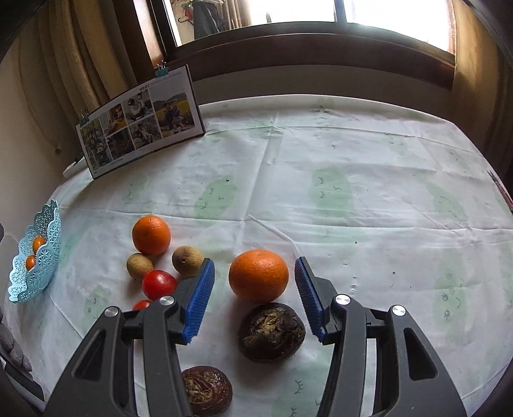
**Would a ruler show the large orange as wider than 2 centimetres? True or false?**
true

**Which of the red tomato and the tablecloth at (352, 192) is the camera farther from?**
tablecloth

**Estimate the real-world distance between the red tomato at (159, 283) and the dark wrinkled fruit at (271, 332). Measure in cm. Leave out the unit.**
9.0

